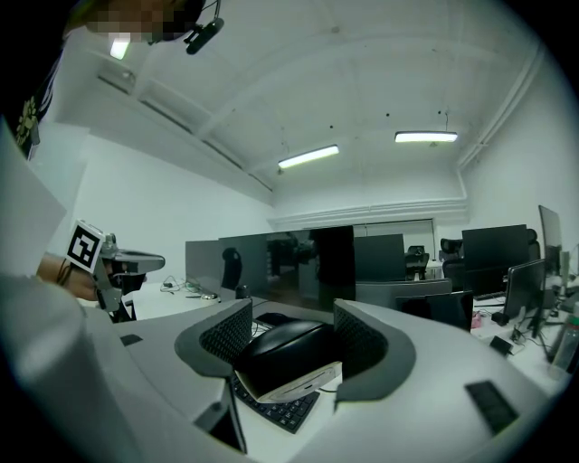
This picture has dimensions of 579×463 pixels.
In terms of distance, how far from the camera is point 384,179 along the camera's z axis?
3.02 metres

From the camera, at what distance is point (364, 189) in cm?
327.9

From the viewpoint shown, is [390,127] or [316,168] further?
[316,168]

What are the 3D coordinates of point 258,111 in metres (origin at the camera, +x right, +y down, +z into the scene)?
(-0.599, -2.197, 1.991)

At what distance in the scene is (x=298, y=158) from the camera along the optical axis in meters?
2.47

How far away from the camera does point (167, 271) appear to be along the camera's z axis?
1.64 m

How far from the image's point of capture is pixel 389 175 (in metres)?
2.94

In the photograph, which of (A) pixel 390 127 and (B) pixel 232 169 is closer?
(A) pixel 390 127

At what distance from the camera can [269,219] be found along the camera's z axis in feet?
13.63

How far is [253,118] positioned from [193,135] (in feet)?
4.28

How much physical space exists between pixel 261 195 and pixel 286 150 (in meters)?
1.54

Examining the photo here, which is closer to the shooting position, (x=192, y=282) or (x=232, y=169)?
(x=192, y=282)

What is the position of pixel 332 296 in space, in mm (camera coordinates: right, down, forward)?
(117, 182, 355)

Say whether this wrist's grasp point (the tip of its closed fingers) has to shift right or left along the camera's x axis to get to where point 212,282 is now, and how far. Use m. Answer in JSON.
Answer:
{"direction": "left", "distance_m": 0.522}

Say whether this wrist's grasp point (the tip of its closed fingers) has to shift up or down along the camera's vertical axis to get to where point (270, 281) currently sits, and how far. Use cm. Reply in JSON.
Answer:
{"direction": "down", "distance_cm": 12.8}

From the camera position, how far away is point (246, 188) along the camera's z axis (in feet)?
11.39

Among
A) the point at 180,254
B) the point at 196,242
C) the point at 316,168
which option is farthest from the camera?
the point at 316,168

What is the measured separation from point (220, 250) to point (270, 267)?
0.33 metres

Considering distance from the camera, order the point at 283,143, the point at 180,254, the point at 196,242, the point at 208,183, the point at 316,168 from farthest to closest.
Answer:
the point at 316,168, the point at 283,143, the point at 208,183, the point at 180,254, the point at 196,242

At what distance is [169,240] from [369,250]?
2.56 m

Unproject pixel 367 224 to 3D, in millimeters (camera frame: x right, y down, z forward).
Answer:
(2174, -195, 3579)

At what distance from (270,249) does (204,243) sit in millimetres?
688

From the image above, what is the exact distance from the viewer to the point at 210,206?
8.131 ft

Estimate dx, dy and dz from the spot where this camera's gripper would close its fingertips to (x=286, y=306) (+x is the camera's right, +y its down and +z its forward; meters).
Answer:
(-0.009, 0.202, 0.326)

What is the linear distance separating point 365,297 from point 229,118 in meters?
3.27

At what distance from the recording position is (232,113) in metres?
1.96

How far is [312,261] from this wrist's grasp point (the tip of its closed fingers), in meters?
0.30
